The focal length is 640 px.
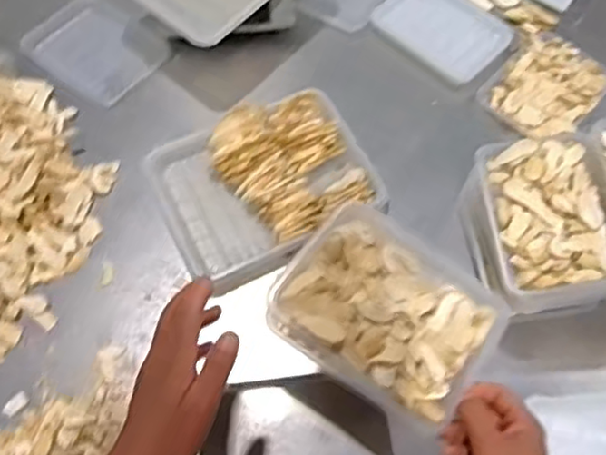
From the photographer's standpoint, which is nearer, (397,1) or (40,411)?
(40,411)

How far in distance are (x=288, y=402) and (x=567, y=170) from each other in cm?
39.3

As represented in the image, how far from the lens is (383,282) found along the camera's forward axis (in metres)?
0.56

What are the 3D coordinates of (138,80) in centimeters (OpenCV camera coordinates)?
(-23.6, -21.2, 92.8)

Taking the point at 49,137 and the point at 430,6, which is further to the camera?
the point at 430,6

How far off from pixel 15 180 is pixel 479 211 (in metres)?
0.55

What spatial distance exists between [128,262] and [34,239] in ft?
0.37

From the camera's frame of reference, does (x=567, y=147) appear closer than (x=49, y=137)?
Yes

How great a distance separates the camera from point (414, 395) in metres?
0.53

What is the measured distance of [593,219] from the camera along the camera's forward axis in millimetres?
670

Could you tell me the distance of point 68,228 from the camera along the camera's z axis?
81.0 centimetres

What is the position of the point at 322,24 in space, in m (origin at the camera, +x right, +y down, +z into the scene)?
(0.030, -0.308, 0.958)

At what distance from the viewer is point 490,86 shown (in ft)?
2.97

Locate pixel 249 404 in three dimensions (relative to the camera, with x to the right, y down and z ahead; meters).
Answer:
(-0.051, 0.171, 0.631)

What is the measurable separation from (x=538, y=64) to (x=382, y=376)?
1.958 feet

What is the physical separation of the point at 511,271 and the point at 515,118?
0.980 feet

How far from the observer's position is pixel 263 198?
0.81 metres

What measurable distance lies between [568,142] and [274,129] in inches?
14.54

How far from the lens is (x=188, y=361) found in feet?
1.60

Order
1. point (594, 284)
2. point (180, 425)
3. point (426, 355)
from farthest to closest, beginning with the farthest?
point (594, 284) > point (426, 355) > point (180, 425)

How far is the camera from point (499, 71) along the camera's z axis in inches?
35.93

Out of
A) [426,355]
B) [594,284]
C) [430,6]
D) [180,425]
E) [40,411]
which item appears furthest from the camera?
[430,6]

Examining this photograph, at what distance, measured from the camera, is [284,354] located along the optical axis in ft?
2.52
